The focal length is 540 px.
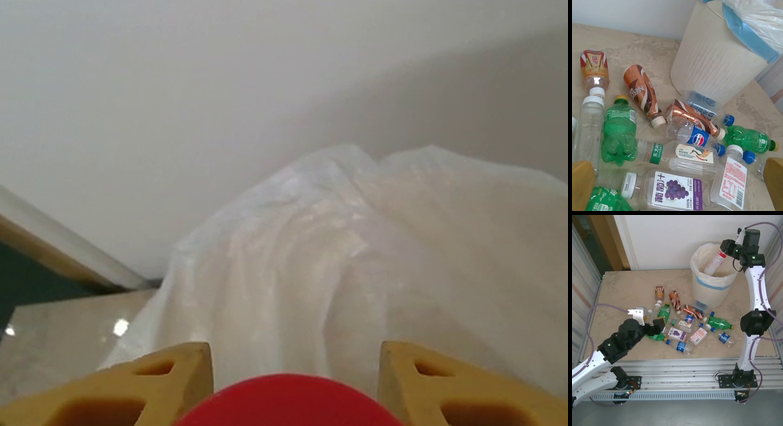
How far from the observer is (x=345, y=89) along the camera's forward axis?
0.385 meters

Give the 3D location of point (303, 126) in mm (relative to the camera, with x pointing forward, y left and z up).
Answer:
(429, -15, 70)

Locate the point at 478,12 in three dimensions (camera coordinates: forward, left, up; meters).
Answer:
(0.308, -0.115, 0.119)

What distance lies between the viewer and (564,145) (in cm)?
39.3

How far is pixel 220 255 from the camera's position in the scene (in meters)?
0.243

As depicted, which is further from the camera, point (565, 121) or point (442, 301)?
point (565, 121)

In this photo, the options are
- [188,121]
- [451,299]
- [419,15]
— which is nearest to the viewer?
[451,299]

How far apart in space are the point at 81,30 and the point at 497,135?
31.5 centimetres

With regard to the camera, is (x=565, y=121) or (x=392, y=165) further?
(x=565, y=121)

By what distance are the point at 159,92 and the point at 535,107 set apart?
282 millimetres

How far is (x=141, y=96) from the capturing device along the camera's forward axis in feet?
1.421

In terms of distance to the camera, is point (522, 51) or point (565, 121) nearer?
point (522, 51)

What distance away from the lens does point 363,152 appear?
0.218m

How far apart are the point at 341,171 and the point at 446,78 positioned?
18.0 cm

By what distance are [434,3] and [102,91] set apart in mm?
272

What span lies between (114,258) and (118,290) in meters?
0.082

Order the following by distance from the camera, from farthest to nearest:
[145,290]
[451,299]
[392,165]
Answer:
1. [145,290]
2. [451,299]
3. [392,165]

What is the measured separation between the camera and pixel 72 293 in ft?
2.762

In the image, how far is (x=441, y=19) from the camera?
1.044 feet

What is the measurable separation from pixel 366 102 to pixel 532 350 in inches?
7.97

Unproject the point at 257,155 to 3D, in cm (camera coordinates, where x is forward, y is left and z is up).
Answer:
(47.5, 2.3, 5.1)

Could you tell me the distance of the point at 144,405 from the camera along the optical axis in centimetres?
7.1

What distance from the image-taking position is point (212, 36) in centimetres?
36.3
